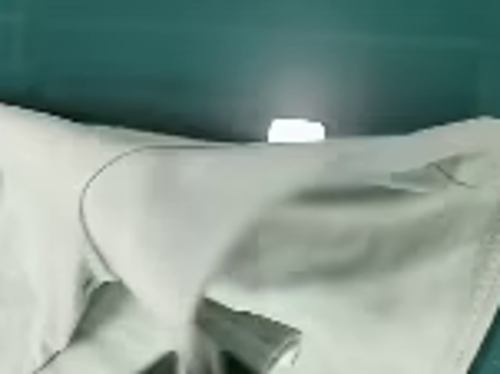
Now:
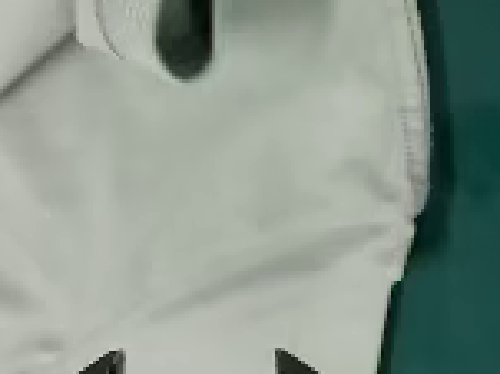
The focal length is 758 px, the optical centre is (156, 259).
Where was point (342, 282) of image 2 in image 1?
out of view
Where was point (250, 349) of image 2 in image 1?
out of view
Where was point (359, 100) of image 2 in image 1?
out of view
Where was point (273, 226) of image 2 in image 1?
out of view
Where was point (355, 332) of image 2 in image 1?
out of view
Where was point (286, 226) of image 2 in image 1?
out of view
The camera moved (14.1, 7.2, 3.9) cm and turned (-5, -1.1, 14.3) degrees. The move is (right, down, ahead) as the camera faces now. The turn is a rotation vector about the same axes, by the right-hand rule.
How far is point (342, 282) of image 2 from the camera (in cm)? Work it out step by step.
Match in image 1: out of view, so can't triangulate
Depth: about 30.0 cm
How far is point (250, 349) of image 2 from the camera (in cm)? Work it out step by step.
Match in image 1: out of view, so can't triangulate
Depth: about 32.9 cm
